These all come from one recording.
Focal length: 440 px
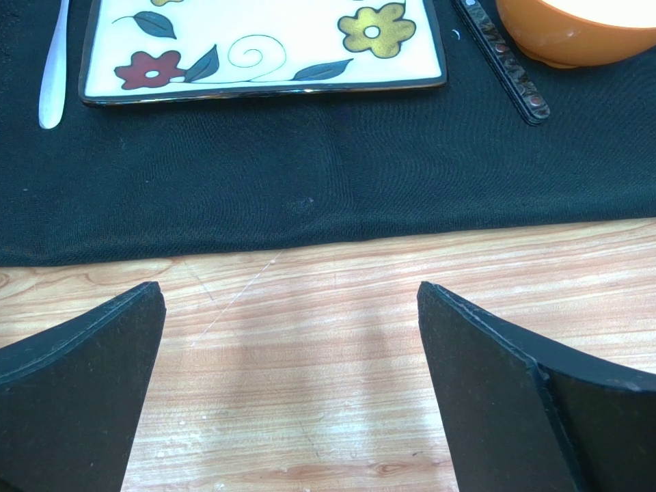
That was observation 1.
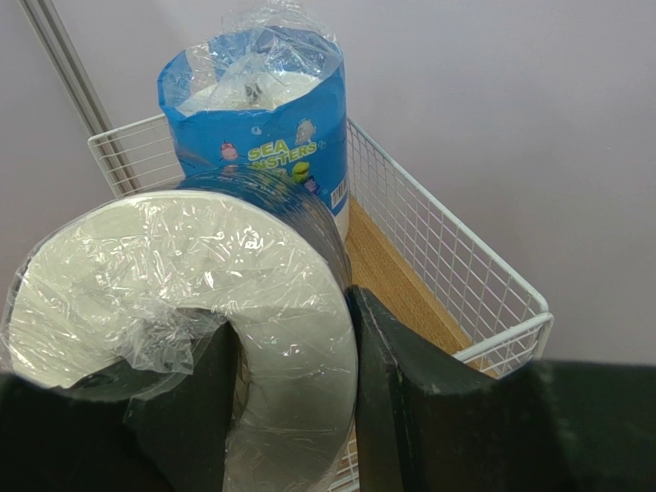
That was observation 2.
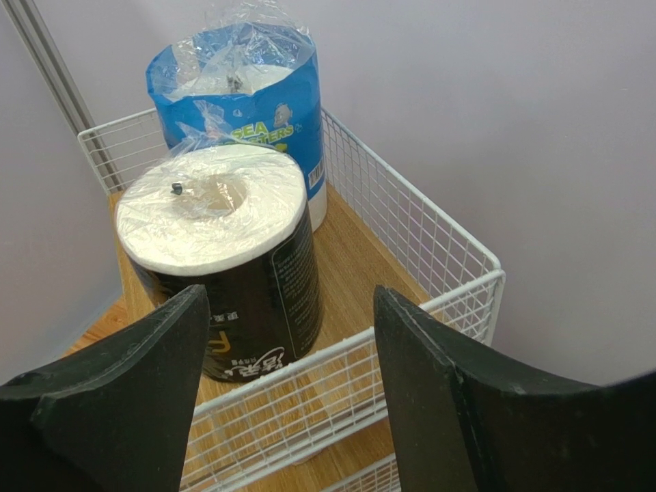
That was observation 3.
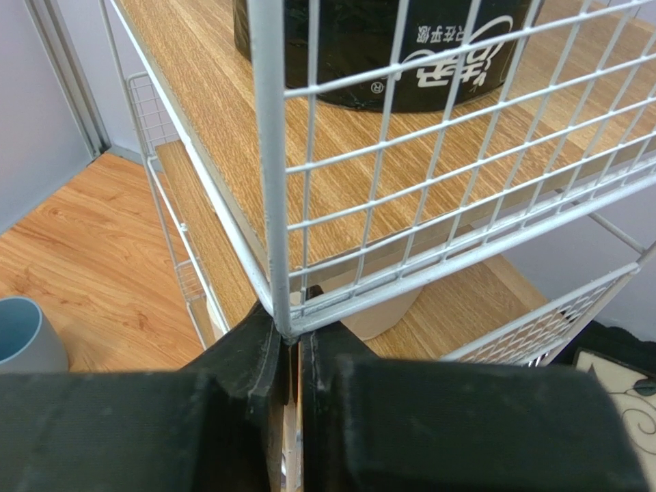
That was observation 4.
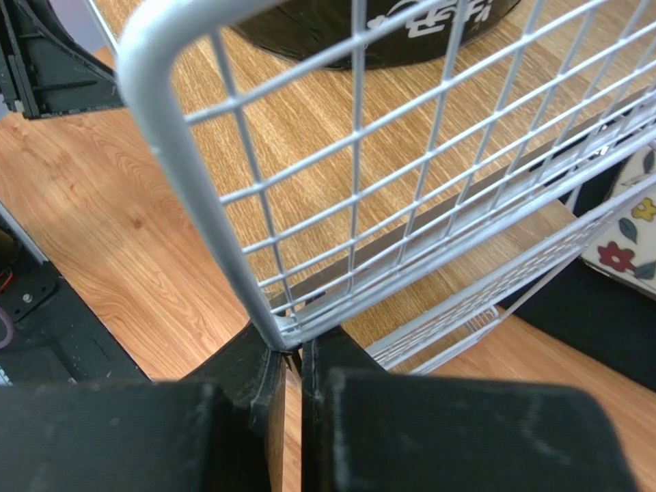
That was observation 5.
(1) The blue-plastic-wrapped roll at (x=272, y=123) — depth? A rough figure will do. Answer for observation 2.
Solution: 23 centimetres.
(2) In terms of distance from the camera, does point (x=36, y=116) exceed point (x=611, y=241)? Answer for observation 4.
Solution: Yes.
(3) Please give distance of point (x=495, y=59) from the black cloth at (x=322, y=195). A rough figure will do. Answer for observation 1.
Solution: 15 centimetres.
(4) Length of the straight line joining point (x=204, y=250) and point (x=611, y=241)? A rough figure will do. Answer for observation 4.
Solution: 44 centimetres.
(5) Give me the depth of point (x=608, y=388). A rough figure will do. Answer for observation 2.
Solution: 4 centimetres.
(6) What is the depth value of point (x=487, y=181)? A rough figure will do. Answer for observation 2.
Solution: 46 centimetres.
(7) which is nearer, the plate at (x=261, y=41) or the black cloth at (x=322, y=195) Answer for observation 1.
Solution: The black cloth.
